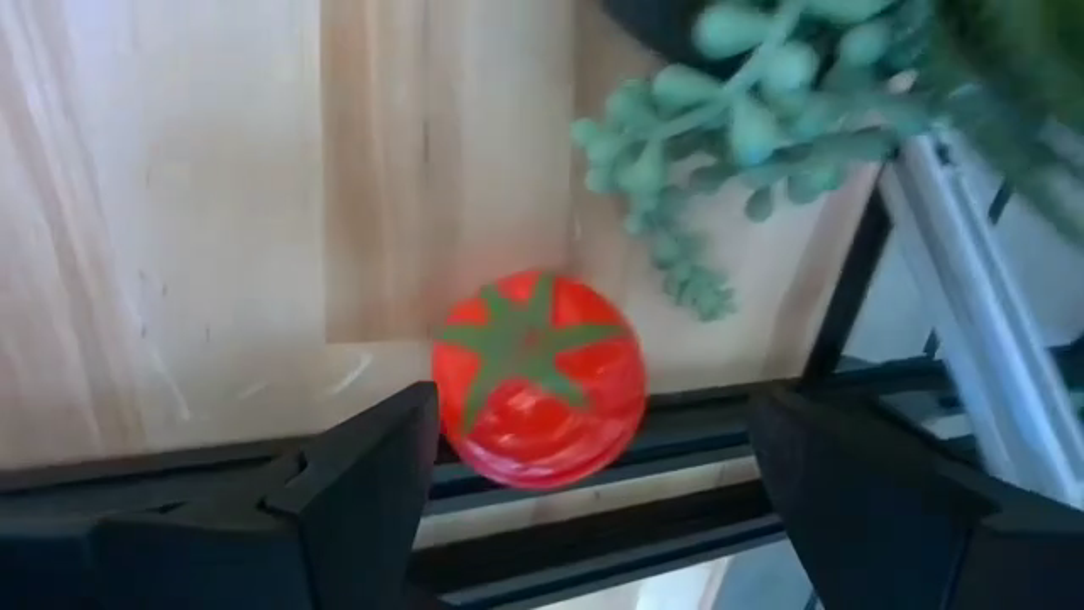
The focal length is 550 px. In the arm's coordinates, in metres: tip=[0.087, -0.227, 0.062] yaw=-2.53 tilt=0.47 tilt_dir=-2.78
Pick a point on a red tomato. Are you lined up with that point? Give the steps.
Red tomato: pixel (541, 382)
Going straight down, the gripper lands at: (538, 344)
Gap right in the picture ≈ -0.002 m
Gap up in the picture ≈ -0.006 m
Picture right, in the arm's axes = (cos(yaw), sin(yaw)) = (cos(-2.53), sin(-2.53)) = (-0.819, -0.574)
Picture up, in the arm's axes = (-sin(yaw), cos(yaw)) = (0.574, -0.819)
Move = gap right × picture right + gap up × picture up = -0.002 × (-0.819, -0.574) + (-0.006) × (0.574, -0.819) = (-0.002, 0.006) m
Goal = tip + move = (0.087, -0.227) + (-0.002, 0.006) = (0.085, -0.221) m
Length of the move = √((-0.002)² + 0.006²) = 0.006 m
Lined up (within 0.02 m)? 0.006 < 0.02, so yes
